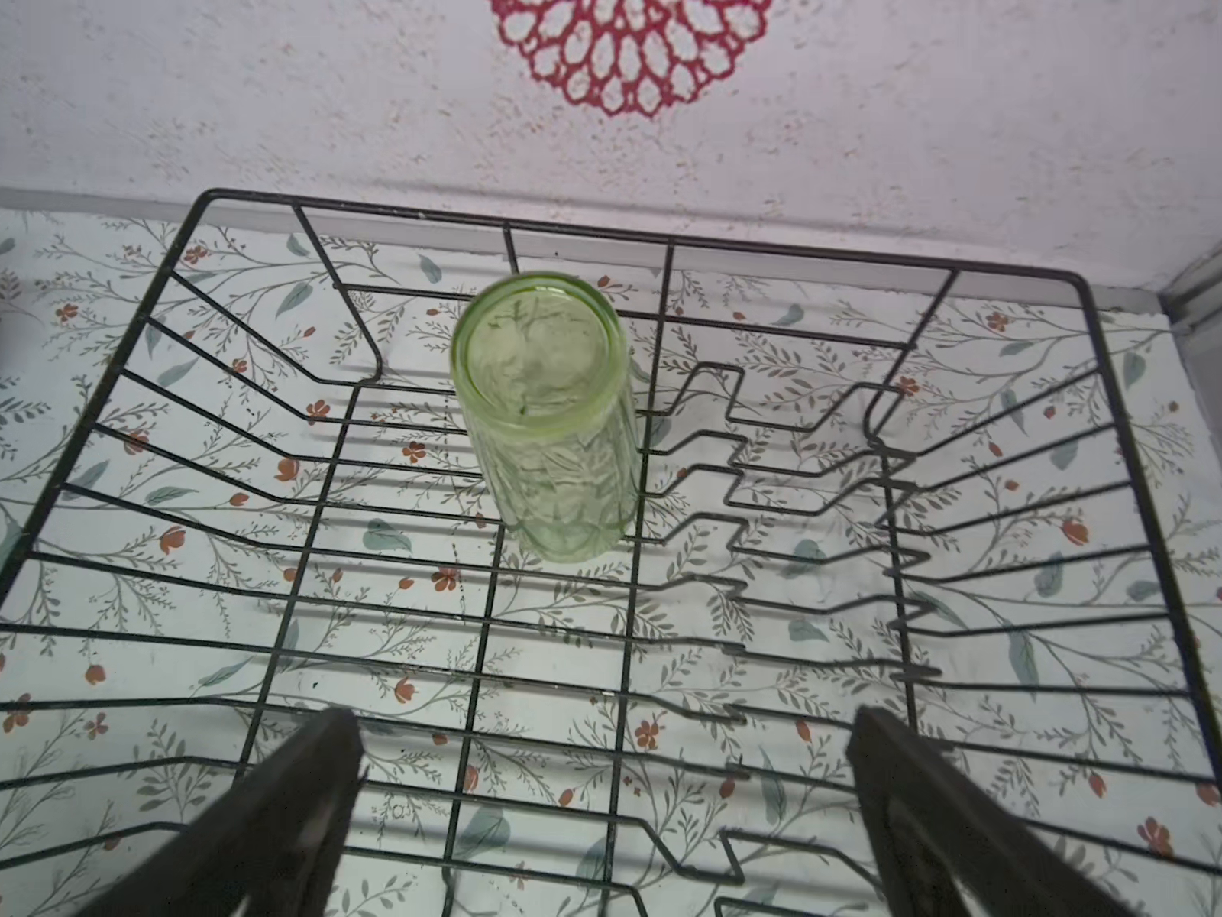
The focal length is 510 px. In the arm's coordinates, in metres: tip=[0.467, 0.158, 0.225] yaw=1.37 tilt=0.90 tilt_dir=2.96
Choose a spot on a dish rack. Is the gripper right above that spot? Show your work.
Dish rack: at (606, 714)
Going straight down, the gripper lands at: (612, 714)
Offset right in the image: about -0.003 m
Offset up in the image: about -0.001 m
Image right, in the arm's axes = (cos(yaw), sin(yaw)) = (cos(1.37), sin(1.37)) = (0.199, 0.980)
Image up, in the arm's axes = (-sin(yaw), cos(yaw)) = (-0.980, 0.199)
Move = offset right * image right + offset up * image up = -0.003 * (0.199, 0.980) + (-0.001) * (-0.980, 0.199) = (0.000, -0.003) m
New position = tip + move = (0.467, 0.158) + (0.000, -0.003) = (0.467, 0.155) m
Distance to move = sqrt(0.000^2 + (-0.003)^2) = 0.003 m
Lined up (within 0.02 m)? 0.003 < 0.02, so yes
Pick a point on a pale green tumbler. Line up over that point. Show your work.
Pale green tumbler: at (539, 345)
Going straight down, the gripper lands at: (612, 714)
Offset right in the image: about -0.021 m
Offset up in the image: about 0.107 m
Image right, in the arm's axes = (cos(yaw), sin(yaw)) = (cos(1.37), sin(1.37)) = (0.199, 0.980)
Image up, in the arm's axes = (-sin(yaw), cos(yaw)) = (-0.980, 0.199)
Move = offset right * image right + offset up * image up = -0.021 * (0.199, 0.980) + 0.107 * (-0.980, 0.199) = (-0.109, 0.001) m
New position = tip + move = (0.467, 0.158) + (-0.109, 0.001) = (0.358, 0.159) m
Distance to move = sqrt((-0.109)^2 + 0.001^2) = 0.109 m
Already lined up (within 0.02 m)? 0.109 >= 0.02, so no
